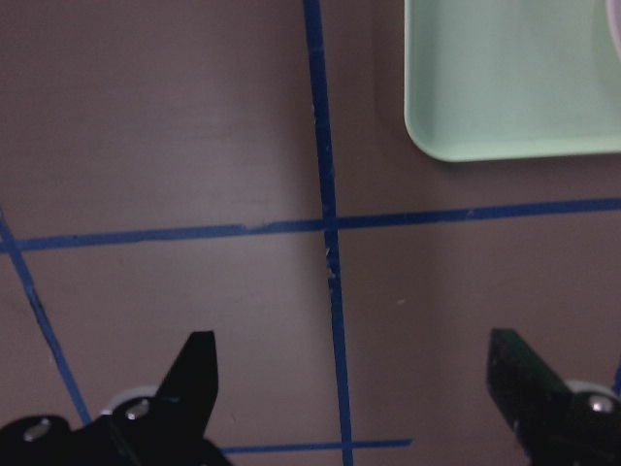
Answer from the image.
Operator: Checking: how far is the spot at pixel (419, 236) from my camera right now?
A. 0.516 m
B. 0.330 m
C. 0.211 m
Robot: B
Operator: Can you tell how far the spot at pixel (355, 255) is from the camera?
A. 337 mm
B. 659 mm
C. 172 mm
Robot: A
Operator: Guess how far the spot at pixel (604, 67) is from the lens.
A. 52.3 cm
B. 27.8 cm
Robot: B
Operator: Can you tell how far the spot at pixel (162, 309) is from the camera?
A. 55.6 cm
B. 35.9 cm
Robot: B
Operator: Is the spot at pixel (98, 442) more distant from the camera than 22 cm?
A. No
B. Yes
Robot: A
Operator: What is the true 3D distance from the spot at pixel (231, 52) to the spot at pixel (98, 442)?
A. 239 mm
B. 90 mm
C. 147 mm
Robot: A
